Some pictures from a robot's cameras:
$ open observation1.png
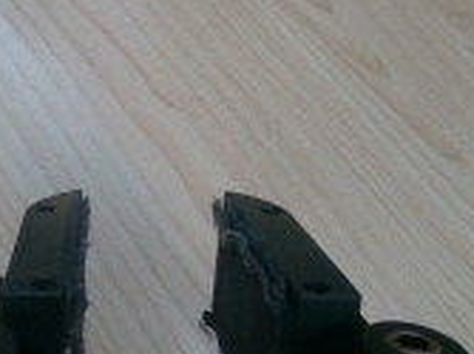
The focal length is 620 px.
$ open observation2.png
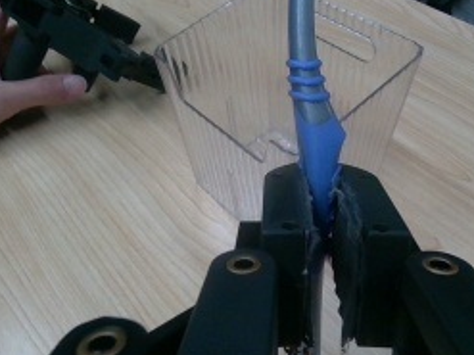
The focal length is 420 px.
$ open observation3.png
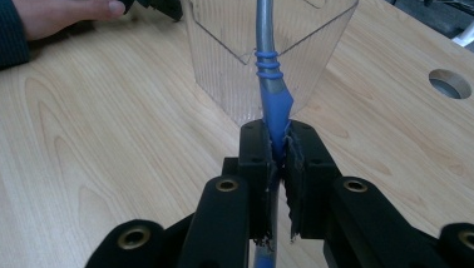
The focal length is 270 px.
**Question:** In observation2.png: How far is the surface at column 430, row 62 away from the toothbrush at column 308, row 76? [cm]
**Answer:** Estimated: 33.6 cm.

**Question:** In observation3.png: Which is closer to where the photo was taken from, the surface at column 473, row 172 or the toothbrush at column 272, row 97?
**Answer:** The toothbrush at column 272, row 97, by the look of it.

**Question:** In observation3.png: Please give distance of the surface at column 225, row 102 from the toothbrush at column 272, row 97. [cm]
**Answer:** It's about 16.4 cm.

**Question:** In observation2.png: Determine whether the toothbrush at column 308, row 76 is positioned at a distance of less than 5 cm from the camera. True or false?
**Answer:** false

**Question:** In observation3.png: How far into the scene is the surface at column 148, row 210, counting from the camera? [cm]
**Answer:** I'd say 21.9 cm.

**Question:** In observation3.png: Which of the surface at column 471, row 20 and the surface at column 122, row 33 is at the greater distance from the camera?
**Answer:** Farther: the surface at column 471, row 20

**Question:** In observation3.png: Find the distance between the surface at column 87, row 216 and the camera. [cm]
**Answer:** It's roughly 21.5 cm from the lens.

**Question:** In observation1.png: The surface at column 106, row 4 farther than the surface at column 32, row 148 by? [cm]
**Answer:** That's about 3.6 cm.

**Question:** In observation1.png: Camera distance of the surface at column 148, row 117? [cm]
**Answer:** It's roughly 22.9 cm from the lens.

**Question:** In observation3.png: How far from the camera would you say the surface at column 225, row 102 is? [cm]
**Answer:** 25.8 cm.

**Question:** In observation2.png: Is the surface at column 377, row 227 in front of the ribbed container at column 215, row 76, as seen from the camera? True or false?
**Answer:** true

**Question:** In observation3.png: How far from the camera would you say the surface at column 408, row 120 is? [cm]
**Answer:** That's 28.0 cm.

